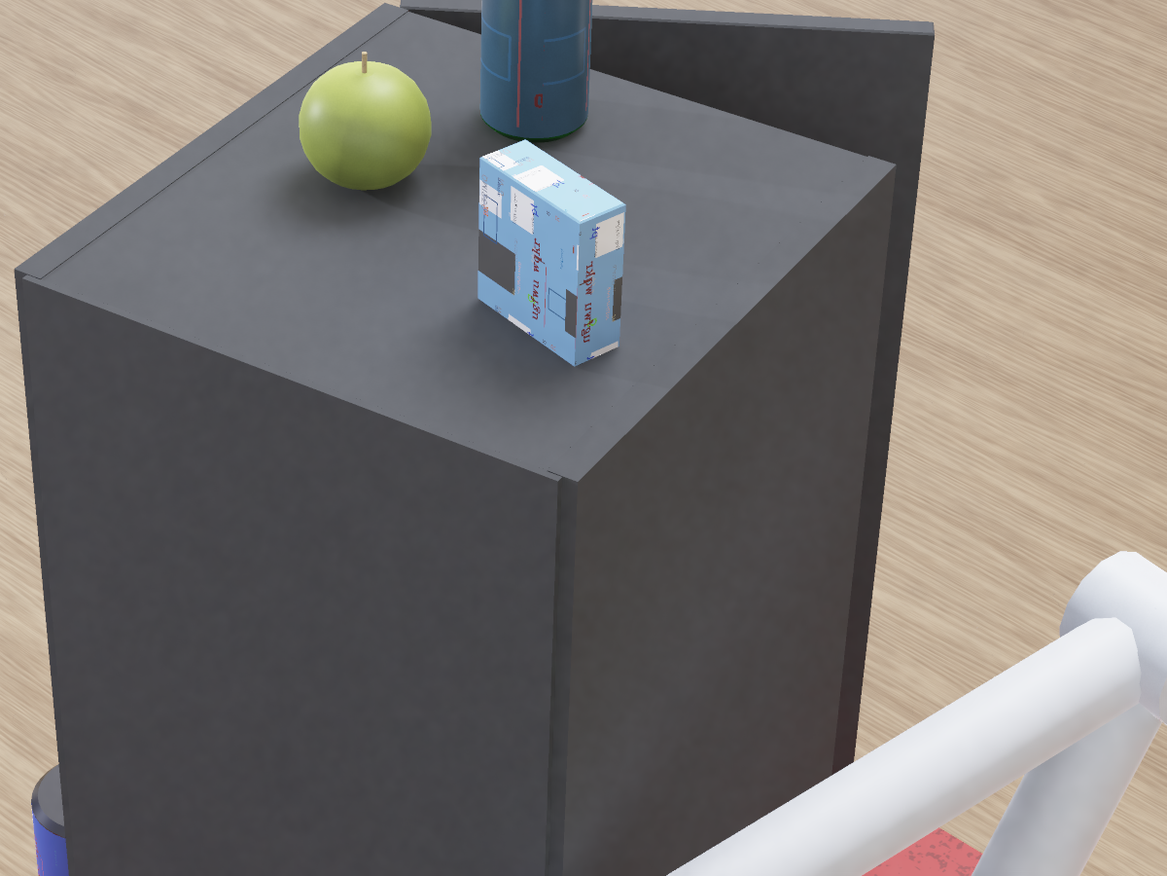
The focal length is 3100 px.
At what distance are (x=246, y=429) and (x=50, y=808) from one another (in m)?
0.489

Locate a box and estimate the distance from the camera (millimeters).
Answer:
(550, 251), 1334 millimeters

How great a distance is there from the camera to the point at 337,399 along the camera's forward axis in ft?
4.362

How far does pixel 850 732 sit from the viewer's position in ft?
6.209

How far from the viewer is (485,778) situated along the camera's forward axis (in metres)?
1.405

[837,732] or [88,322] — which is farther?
[837,732]

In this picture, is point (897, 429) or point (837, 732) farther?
point (897, 429)

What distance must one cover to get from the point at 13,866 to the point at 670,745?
1393mm

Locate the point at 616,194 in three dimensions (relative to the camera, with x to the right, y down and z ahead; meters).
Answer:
(0.015, -0.116, 1.471)

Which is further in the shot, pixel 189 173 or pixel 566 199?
pixel 189 173

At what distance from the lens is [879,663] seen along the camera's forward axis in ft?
9.879

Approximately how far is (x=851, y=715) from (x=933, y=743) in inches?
16.60

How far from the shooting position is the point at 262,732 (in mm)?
1473

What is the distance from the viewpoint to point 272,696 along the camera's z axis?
1455 millimetres

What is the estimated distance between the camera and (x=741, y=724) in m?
1.569

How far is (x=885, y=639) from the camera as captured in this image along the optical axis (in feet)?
9.974

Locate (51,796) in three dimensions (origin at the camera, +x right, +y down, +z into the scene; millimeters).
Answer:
(-307, 207, 1787)

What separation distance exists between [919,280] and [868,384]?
2015 millimetres
